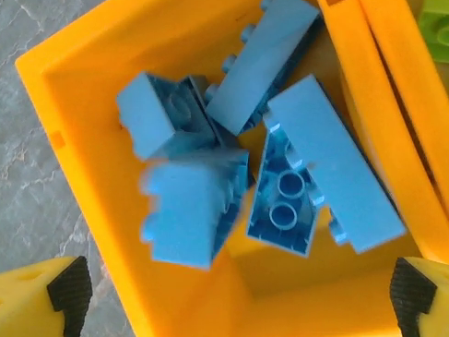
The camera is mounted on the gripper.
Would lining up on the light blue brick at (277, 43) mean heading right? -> Yes
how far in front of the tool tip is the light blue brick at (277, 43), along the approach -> 83 mm
